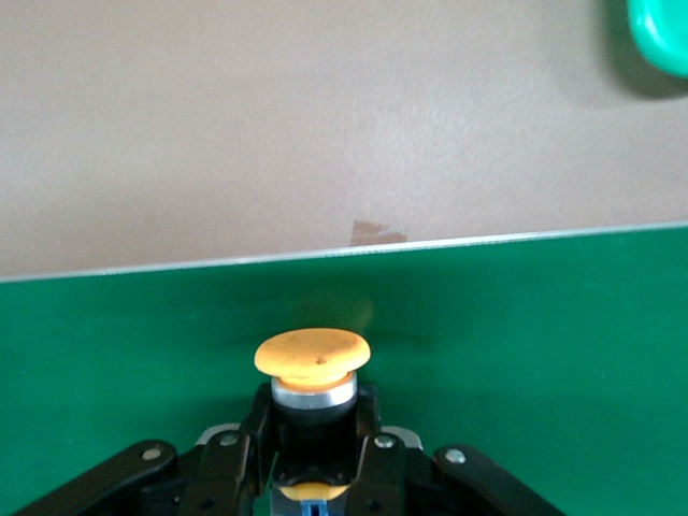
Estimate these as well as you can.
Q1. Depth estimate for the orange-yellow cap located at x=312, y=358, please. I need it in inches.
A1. Roughly 5.3 inches from the viewpoint.

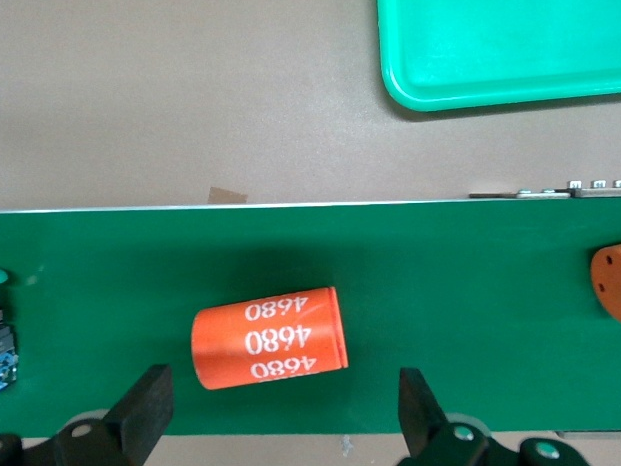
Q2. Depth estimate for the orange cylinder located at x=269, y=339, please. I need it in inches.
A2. Roughly 7.8 inches from the viewpoint.

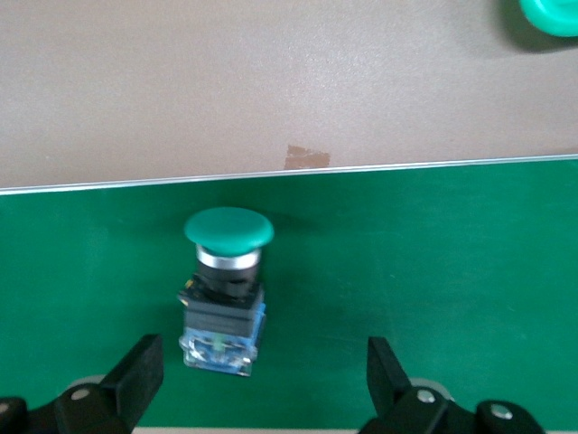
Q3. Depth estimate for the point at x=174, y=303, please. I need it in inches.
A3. Roughly 7.5 inches from the viewpoint.

